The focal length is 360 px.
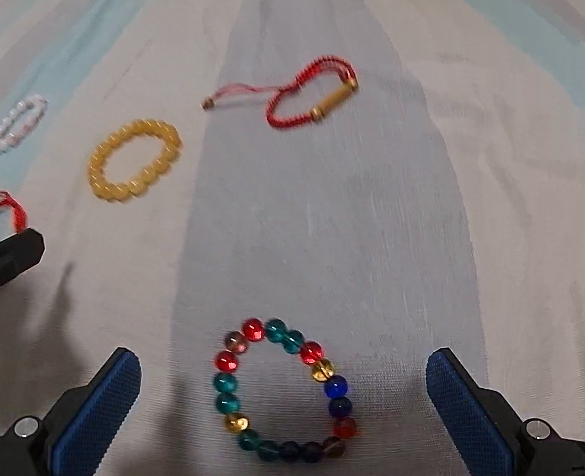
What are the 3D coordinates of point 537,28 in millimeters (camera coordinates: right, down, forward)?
(306, -266, 308)

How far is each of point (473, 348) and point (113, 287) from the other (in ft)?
0.593

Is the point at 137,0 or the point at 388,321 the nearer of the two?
the point at 388,321

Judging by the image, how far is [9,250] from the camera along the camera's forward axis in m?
0.124

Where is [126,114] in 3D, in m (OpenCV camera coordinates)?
(-0.125, -0.095, 0.237)

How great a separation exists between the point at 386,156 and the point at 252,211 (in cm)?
8.3

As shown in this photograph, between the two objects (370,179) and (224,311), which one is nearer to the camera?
(224,311)

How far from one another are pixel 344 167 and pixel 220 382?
0.425ft

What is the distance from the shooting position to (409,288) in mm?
160

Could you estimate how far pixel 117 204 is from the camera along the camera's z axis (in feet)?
0.635

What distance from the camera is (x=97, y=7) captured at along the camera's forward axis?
41.0 cm

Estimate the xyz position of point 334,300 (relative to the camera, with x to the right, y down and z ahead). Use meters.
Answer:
(0.019, 0.028, 0.160)

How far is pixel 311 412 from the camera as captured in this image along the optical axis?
137mm

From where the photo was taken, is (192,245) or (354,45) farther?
(354,45)

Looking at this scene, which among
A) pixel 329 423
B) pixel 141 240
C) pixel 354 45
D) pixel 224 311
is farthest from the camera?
pixel 354 45

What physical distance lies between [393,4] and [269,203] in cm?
30.0

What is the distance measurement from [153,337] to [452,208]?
0.167 metres

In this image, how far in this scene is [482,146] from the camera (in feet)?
0.659

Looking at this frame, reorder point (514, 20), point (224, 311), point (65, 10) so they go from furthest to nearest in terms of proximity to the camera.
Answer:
1. point (65, 10)
2. point (514, 20)
3. point (224, 311)

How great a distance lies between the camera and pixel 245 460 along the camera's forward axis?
128mm

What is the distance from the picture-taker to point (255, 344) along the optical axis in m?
0.153

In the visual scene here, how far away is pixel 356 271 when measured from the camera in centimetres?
16.6

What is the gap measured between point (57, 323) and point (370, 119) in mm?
221
